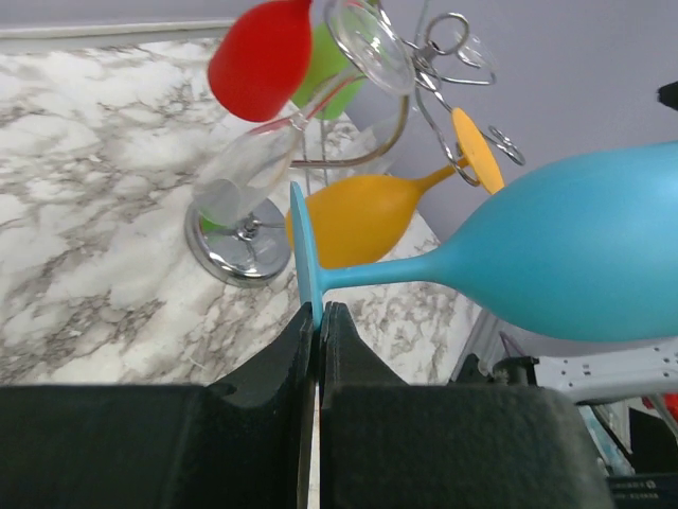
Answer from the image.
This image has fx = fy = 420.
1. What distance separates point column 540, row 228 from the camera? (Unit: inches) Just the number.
5.6
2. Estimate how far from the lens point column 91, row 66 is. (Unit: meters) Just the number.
0.522
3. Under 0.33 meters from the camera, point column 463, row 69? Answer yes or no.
No.
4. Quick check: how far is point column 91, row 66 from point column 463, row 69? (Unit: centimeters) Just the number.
59.2
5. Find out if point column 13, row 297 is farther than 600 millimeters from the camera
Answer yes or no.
No.
